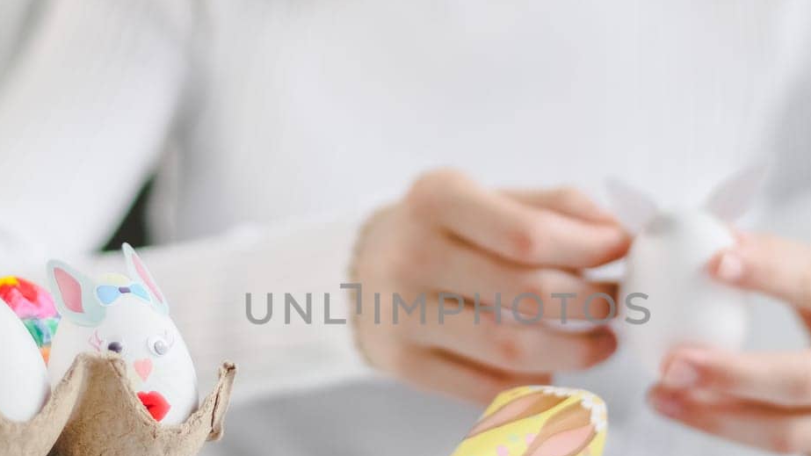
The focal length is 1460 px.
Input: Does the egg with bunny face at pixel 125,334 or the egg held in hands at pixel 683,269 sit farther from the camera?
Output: the egg held in hands
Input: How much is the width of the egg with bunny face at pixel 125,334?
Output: about 4.1 centimeters
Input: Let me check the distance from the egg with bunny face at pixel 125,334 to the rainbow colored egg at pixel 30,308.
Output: about 5.2 centimeters
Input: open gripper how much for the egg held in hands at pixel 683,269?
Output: about 5.0 centimeters
